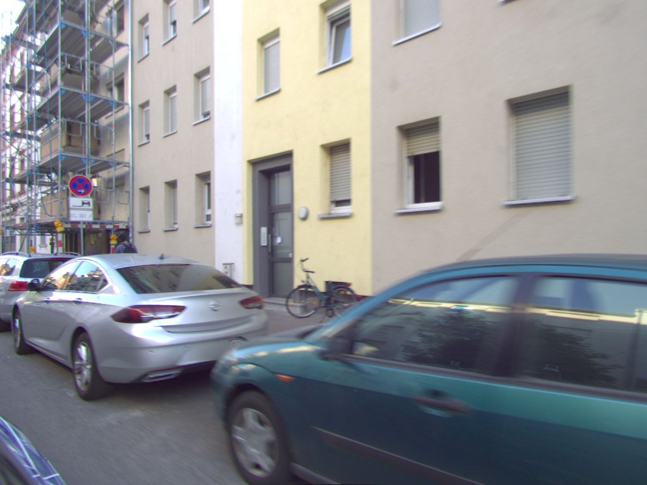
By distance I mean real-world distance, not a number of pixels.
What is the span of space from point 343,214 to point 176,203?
6.22 meters

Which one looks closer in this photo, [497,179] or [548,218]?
[548,218]

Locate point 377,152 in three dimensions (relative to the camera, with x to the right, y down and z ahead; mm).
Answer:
(942, -1517, 6967)

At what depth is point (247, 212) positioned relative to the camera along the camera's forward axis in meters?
9.52

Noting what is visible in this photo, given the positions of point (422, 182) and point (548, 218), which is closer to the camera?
point (548, 218)

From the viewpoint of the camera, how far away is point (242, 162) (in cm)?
966

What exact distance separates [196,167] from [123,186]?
5.39 metres

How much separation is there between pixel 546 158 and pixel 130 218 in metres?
12.8

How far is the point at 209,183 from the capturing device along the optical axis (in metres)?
11.3

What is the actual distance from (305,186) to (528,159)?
420 cm

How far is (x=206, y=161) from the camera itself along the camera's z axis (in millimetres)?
10757

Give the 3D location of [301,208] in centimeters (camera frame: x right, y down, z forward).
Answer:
(-45, -68, 825)

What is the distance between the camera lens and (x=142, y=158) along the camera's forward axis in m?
13.4

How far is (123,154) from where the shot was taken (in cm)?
1505

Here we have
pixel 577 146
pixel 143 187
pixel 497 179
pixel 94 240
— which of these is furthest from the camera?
pixel 94 240

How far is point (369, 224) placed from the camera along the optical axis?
7.10 meters

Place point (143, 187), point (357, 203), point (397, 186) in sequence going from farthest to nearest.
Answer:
point (143, 187)
point (357, 203)
point (397, 186)

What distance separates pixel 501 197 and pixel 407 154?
6.19 ft

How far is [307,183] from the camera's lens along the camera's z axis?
26.7 ft

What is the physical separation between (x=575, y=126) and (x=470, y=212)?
1.70 metres

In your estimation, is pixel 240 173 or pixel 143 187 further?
pixel 143 187

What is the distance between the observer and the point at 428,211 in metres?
6.29

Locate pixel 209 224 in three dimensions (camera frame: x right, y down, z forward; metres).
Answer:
(-2.95, -0.44, 10.59)
